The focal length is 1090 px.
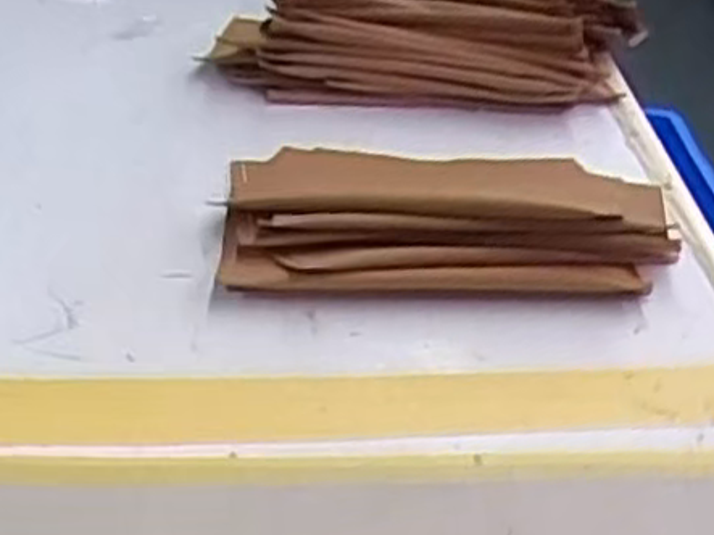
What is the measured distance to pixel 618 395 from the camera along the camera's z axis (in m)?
0.431

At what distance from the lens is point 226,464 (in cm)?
39.0

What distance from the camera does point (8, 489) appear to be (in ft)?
1.218

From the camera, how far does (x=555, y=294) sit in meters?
0.484

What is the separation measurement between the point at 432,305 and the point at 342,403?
0.245 ft

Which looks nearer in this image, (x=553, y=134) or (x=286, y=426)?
(x=286, y=426)

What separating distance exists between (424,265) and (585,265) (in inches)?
3.01

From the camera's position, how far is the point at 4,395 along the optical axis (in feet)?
1.355

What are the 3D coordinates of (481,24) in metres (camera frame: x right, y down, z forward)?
(0.076, -0.144, 0.670)

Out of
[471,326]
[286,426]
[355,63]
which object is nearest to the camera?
[286,426]

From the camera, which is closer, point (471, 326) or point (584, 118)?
point (471, 326)

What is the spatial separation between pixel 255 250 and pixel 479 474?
0.163m

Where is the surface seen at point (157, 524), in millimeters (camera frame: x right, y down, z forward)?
(-66, 86, 362)

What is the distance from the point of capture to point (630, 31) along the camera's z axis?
771 millimetres

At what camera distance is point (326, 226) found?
49.9cm

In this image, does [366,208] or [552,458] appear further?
[366,208]

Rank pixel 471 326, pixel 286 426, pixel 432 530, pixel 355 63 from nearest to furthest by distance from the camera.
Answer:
pixel 432 530 → pixel 286 426 → pixel 471 326 → pixel 355 63

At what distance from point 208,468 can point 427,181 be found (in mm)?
271

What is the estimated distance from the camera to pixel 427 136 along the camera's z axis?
0.664 meters

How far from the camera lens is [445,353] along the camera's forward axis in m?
0.465

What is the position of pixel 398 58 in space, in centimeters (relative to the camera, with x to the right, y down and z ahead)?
(2.6, -12.1, 65.9)

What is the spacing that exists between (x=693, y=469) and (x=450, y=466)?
0.298 ft

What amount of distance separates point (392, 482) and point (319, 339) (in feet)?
0.319
